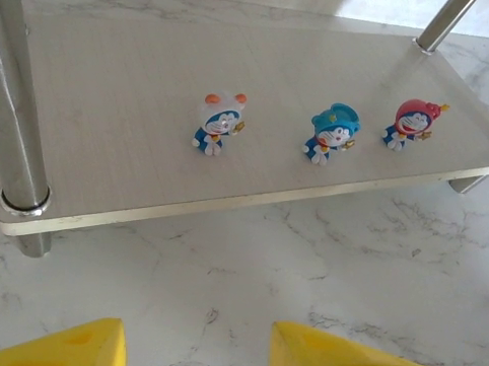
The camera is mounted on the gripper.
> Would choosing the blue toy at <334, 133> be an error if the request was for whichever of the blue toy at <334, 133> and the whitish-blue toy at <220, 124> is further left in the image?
yes
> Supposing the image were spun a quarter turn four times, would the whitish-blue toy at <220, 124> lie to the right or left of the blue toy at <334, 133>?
left
